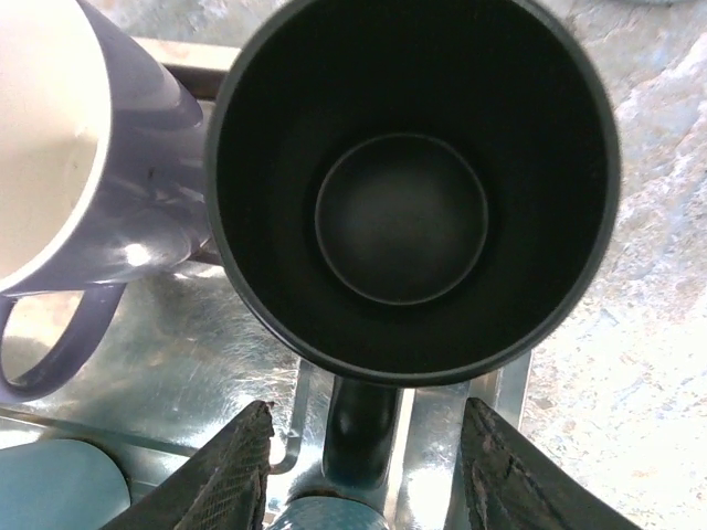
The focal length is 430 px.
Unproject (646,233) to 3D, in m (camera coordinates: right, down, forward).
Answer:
(0.114, -0.013, 0.169)

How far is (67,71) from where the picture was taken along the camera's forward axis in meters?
0.148

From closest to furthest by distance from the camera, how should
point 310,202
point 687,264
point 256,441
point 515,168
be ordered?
point 256,441 → point 515,168 → point 310,202 → point 687,264

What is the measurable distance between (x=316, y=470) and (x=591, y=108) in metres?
0.167

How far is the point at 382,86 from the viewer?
11.7 cm

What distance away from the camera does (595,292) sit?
0.562ft

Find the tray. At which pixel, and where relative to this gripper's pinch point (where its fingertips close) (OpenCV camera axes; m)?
(198, 363), offset (-0.071, 0.008, 0.092)

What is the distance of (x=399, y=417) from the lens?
17.7 centimetres

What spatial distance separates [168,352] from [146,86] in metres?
0.115

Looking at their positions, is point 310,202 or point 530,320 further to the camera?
point 310,202

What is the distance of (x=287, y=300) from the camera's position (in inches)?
4.03

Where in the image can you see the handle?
[362, 436]

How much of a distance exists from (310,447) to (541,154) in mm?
146

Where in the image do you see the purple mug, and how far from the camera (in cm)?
(133,188), 11.1 cm

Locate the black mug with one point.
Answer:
(403, 215)

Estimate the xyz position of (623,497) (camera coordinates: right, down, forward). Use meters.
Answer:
(0.107, 0.093, 0.171)

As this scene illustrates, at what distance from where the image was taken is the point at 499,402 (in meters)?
0.173

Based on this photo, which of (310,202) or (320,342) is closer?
(320,342)

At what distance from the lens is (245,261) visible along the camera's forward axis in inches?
3.59

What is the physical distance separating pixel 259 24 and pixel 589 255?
0.167 metres

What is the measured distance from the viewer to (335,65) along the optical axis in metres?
0.104
